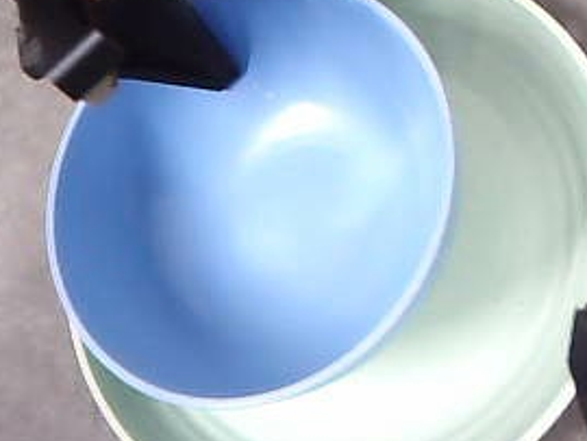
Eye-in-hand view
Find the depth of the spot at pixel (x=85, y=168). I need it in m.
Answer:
0.337 meters
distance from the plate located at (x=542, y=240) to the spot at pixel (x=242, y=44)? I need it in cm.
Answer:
12.0 centimeters
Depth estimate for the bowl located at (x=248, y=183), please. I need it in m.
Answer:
0.362 meters
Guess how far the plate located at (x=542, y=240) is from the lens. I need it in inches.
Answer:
12.9 inches
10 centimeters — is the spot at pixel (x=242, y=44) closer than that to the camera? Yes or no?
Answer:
No
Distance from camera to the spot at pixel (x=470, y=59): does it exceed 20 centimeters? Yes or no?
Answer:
Yes
